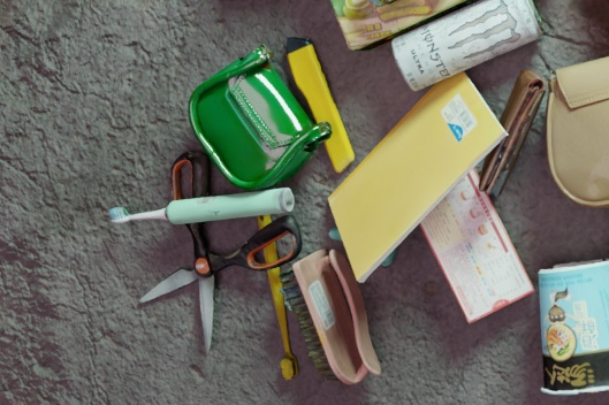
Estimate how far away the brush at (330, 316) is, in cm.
112.0
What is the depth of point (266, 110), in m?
1.07
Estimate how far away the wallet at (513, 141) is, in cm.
103.1
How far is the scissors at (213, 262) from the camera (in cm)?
116.0
